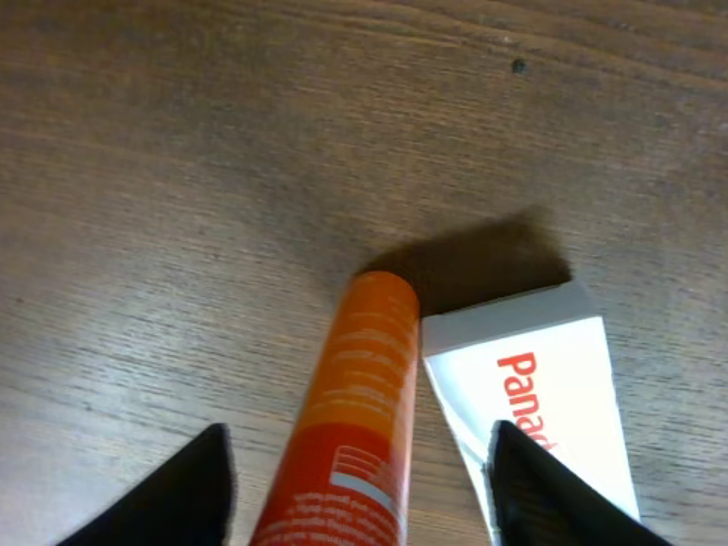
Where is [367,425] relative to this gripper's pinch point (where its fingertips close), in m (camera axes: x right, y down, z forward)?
(0.001, -0.004, 0.002)

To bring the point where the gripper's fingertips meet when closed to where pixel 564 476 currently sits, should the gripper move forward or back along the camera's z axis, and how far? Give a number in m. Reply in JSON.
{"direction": "back", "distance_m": 0.025}

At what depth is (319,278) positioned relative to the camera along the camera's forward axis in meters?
0.169

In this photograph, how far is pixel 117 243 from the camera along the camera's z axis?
0.572 ft

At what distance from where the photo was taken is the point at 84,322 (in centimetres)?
19.1

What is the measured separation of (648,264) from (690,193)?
2.4cm

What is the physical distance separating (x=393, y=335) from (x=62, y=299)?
5.36 inches

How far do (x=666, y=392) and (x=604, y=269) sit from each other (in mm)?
53

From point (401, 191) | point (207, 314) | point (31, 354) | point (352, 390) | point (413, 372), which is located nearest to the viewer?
point (352, 390)

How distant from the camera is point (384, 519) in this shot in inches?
3.17

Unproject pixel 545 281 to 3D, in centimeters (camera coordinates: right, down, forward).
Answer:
(5.8, 0.3, 15.7)

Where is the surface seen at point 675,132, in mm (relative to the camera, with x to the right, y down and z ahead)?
(86, -39, 134)

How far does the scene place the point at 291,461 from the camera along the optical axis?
0.091 m

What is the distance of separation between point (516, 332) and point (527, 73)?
7.1 centimetres

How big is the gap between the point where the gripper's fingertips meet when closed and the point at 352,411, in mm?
7

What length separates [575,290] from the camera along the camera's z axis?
0.479 ft

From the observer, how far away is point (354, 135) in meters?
0.148

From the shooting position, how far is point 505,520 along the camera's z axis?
85 millimetres

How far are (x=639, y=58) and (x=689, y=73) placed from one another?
14 millimetres

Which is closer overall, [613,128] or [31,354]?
[613,128]

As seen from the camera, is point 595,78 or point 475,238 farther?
point 475,238

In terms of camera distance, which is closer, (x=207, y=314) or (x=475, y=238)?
(x=475, y=238)

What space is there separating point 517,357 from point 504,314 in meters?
0.014

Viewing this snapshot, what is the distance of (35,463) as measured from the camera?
0.754 feet

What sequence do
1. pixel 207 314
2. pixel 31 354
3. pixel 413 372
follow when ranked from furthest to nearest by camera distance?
pixel 31 354, pixel 207 314, pixel 413 372

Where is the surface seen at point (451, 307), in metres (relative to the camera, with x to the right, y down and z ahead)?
(0.029, 0.012, 0.166)

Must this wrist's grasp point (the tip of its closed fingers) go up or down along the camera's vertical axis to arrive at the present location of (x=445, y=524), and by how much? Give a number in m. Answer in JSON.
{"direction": "down", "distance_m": 0.073}
